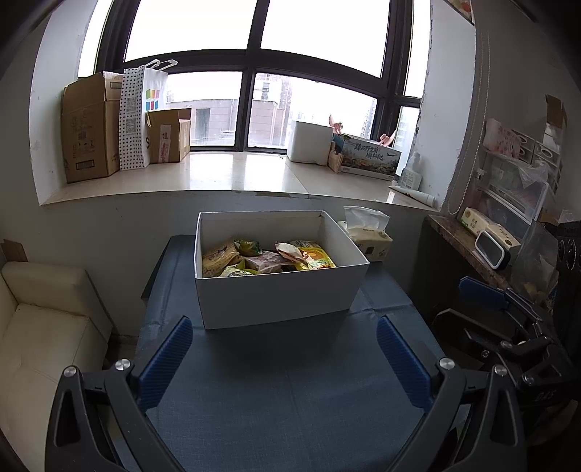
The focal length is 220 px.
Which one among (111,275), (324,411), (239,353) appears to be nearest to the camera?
(324,411)

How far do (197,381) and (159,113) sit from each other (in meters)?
0.822

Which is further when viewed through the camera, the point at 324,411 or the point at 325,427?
the point at 324,411

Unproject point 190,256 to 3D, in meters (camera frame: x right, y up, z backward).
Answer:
(-0.231, -0.012, -0.503)

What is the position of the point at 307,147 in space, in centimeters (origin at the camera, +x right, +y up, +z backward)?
(8.8, 43.3, -85.2)

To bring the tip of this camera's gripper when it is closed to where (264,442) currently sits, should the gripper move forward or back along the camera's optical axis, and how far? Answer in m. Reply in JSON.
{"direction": "forward", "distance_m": 0.082}

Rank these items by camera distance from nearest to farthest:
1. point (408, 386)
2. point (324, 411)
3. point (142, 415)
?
point (142, 415), point (408, 386), point (324, 411)

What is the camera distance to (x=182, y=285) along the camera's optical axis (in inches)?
16.66

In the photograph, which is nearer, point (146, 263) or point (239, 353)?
point (239, 353)

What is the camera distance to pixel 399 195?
757 millimetres

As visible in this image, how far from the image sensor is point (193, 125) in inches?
34.12

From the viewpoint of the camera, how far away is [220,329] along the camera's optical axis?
357mm

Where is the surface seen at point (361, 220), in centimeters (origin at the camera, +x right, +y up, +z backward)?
(19.4, 8.0, -55.4)

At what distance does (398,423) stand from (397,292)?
0.324m

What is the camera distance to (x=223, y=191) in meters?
0.531

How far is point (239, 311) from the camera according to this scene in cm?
34.2

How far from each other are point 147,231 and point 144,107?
0.484 meters

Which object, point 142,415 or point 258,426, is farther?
point 258,426

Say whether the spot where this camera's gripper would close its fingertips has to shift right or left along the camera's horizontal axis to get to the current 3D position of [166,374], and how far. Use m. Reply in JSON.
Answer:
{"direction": "left", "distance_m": 0.052}

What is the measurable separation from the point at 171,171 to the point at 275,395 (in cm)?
69.5

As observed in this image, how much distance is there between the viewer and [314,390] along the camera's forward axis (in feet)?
0.943

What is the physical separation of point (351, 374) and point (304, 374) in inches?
3.11

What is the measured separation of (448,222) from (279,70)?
96.4 centimetres

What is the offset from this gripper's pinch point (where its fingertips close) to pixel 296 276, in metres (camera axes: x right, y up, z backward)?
(0.015, -0.001, -0.199)

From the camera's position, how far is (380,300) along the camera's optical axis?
1.528 ft

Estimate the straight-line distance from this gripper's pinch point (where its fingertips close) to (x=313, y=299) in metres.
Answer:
0.255

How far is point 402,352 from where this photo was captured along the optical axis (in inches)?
3.17
